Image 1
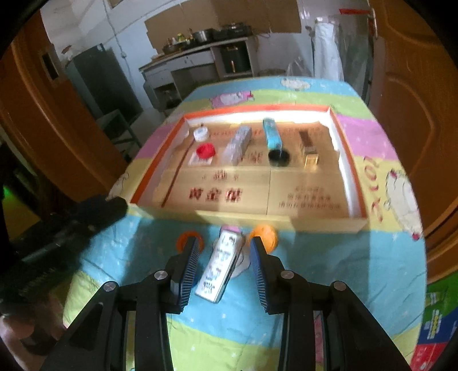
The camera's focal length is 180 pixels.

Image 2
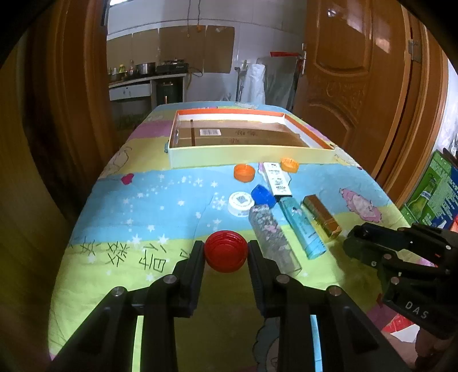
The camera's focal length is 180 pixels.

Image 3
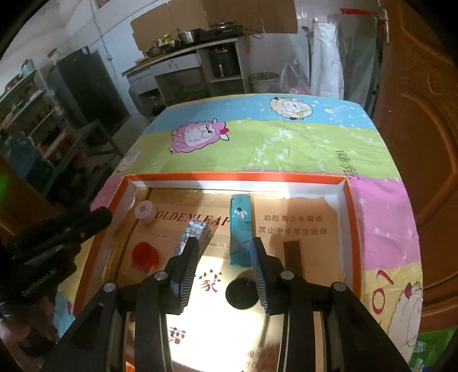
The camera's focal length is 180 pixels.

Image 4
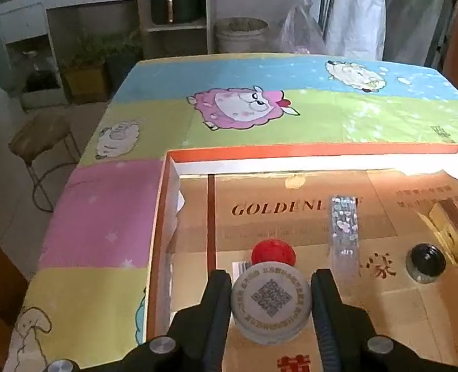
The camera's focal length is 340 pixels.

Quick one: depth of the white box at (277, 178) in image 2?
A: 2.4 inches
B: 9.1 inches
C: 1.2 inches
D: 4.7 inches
B

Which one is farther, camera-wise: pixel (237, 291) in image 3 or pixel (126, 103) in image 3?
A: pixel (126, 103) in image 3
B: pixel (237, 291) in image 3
A

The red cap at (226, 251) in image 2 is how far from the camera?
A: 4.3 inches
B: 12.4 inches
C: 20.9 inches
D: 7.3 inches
A

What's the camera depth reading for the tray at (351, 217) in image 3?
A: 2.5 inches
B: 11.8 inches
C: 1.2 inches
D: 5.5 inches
D

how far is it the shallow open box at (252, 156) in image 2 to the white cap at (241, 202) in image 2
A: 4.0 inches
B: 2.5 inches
A

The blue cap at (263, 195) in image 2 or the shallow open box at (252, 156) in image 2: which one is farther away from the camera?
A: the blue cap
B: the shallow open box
B

